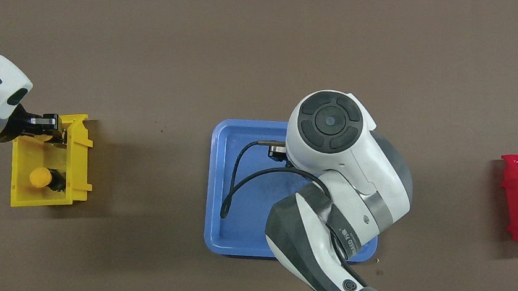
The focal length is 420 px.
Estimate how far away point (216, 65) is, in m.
0.883
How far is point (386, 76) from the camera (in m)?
0.880
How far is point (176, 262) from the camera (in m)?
0.837
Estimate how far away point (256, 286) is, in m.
0.834
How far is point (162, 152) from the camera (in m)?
0.863
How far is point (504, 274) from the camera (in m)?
0.838
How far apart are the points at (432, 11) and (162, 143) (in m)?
0.626
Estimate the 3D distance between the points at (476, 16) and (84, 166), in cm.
85.8
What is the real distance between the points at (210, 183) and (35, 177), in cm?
31.6
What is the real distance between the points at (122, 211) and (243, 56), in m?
0.400
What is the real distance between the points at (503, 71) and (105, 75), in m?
0.826
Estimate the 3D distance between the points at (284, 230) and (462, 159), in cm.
53.5
